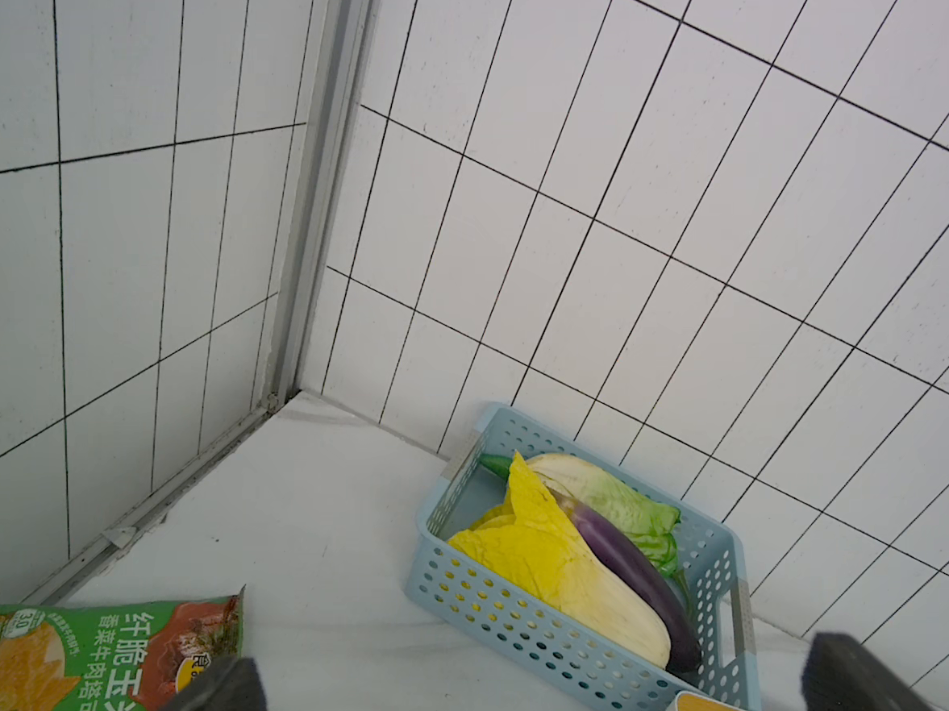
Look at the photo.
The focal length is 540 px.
Q1. vertical offset of the green snack bag seen at <68, 677> from the tool axis in the tool frame?
A: 0.195 metres down B: 0.195 metres up
A1. A

Q2. Measured only along the gripper's pointing direction, how far away from the fingertips is the green snack bag seen at <68, 677>?
A: 0.405 metres B: 0.136 metres C: 0.700 metres D: 0.235 metres
A2. B

Q3. Is the green snack bag seen at <68, 677> positioned to the left or right of the gripper in this frame?
A: right B: left
A3. B

Q4. In which direction and by how much should the end effector translate sideways to align with the vegetable basket seen at <596, 671>?
A: 0.074 metres to the left B: 0.074 metres to the right
A4. B

